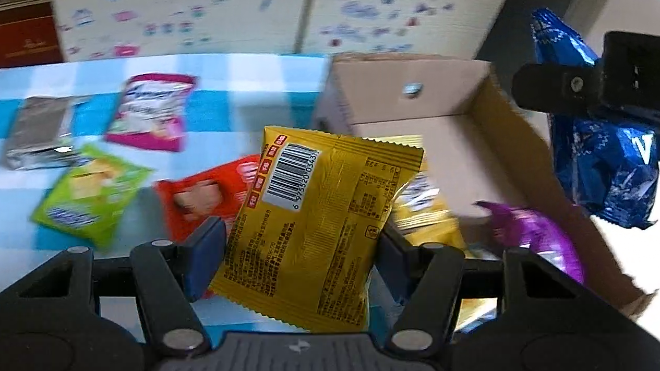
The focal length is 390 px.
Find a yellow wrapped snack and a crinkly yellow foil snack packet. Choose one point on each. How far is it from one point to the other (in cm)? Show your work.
Yellow wrapped snack: at (424, 206), depth ≈ 28.8 cm
Crinkly yellow foil snack packet: at (320, 232), depth ≈ 13.6 cm
Gap in the image plane ≈ 9.3 cm
Depth gap = 28.8 - 13.6 = 15.2 cm
Straight-line distance = √(gap in the image plane² + depth gap²) = √(9.3² + 15.2²) = 17.8 cm
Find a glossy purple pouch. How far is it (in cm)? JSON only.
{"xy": [539, 238], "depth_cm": 24.5}
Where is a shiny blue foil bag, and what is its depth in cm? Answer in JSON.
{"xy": [607, 165], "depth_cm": 10.7}
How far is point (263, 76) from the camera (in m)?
0.396
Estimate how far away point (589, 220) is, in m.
0.261
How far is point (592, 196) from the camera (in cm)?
11.2
